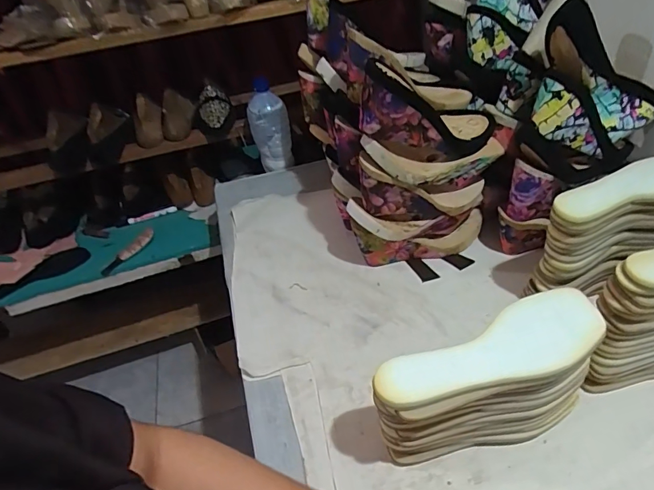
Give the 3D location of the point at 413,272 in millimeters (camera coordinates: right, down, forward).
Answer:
(148, 48, 743)

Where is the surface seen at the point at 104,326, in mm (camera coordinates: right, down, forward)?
(-671, 248, 1403)

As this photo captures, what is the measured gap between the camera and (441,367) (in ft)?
1.350

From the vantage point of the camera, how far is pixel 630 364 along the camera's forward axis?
20.42 inches

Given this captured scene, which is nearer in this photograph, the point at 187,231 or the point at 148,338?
the point at 187,231

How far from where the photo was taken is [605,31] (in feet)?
2.910

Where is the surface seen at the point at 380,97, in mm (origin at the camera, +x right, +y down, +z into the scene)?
(63, -172, 518)

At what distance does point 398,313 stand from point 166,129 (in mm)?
653

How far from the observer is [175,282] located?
4.707 ft

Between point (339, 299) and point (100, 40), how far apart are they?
0.588 metres

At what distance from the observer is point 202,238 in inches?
42.95

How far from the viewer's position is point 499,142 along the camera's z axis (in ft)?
2.185

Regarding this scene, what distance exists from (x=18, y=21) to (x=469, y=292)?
0.825 metres

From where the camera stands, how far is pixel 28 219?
1076 millimetres

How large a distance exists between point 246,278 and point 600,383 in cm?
54.8

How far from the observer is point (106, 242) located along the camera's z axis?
3.602 feet

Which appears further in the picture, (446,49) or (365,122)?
(446,49)

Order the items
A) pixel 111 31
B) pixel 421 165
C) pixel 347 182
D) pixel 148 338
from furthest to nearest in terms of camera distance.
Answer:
pixel 148 338 → pixel 111 31 → pixel 347 182 → pixel 421 165

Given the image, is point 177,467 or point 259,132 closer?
point 177,467

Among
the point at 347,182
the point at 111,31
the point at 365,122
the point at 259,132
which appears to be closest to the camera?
the point at 365,122

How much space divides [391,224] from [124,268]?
677mm

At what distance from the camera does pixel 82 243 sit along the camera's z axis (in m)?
1.098

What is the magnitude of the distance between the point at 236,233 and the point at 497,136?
49.0 cm
